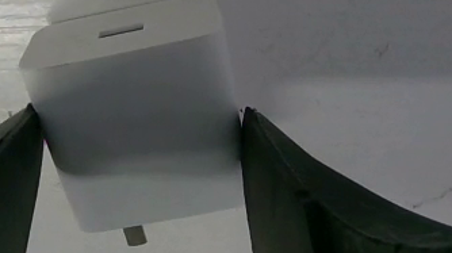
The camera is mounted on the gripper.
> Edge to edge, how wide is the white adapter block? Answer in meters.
0.050 m.
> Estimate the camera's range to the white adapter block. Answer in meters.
0.134 m.
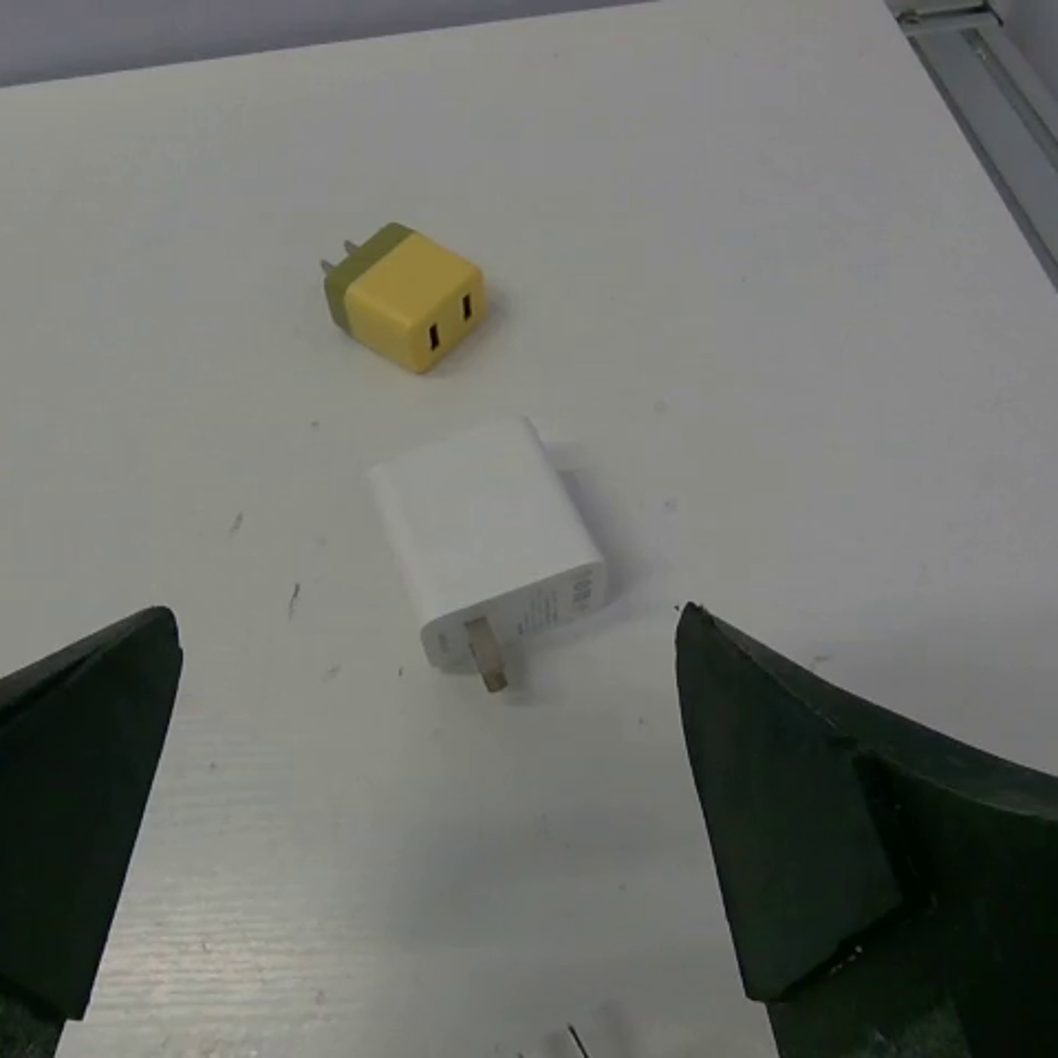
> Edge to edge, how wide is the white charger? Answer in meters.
0.050 m.
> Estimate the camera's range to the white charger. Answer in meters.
0.238 m.
